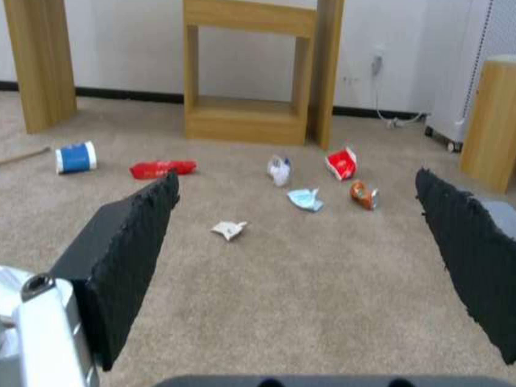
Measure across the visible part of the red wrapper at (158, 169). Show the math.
Real size ~ 21.8 cm
Endpoints: (131, 172), (196, 165)
Apparent size = sqrt((196 - 131)**2 + (172 - 165)**2) = 65 px
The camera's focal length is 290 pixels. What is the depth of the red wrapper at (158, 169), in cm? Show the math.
Distance from the camera = focal length * real size / apparent size = 290 * 21.8 / 65 = 97.3 cm
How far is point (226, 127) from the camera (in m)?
1.37
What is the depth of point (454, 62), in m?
1.59
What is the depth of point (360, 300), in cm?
65.4
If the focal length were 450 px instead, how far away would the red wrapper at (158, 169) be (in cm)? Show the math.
Distance from the camera = focal length * real size / apparent size = 450 * 21.8 / 65 = 150.9 cm
